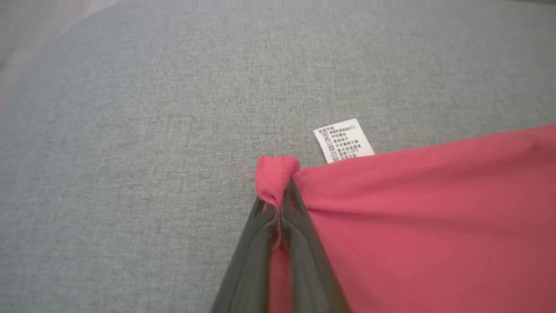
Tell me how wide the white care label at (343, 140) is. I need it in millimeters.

Close to 25 millimeters.

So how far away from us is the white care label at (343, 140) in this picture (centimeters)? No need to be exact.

11 centimeters.

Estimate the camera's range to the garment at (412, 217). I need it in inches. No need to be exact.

Estimated at 4 inches.

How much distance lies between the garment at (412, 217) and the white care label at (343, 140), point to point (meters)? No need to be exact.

My estimate is 0.05 meters.

